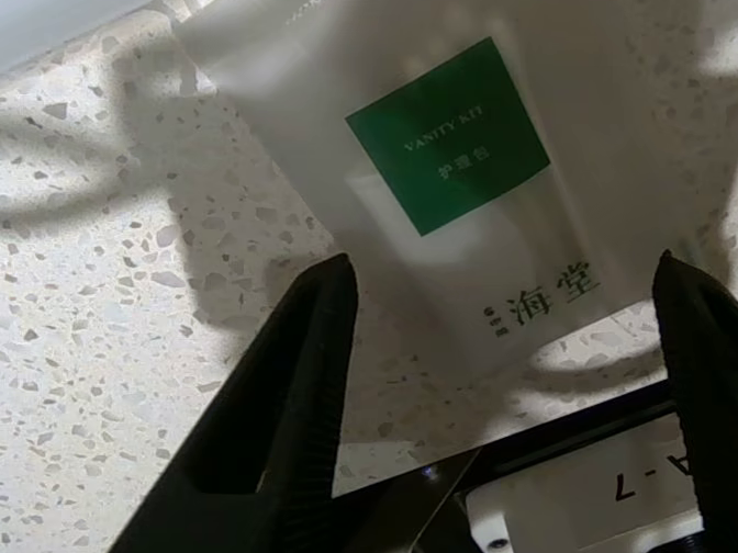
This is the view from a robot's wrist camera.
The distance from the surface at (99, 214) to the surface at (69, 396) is 5 cm.
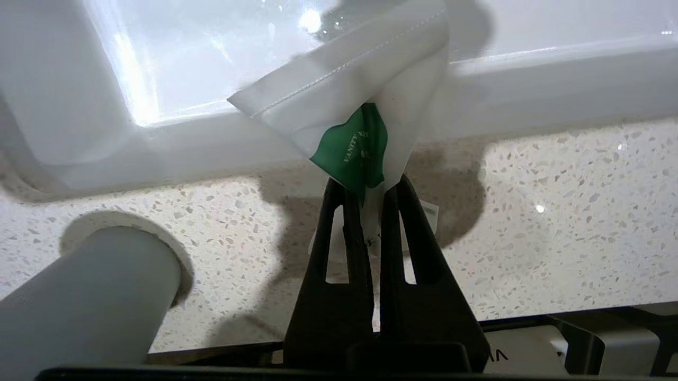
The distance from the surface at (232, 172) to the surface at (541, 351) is 34 cm.
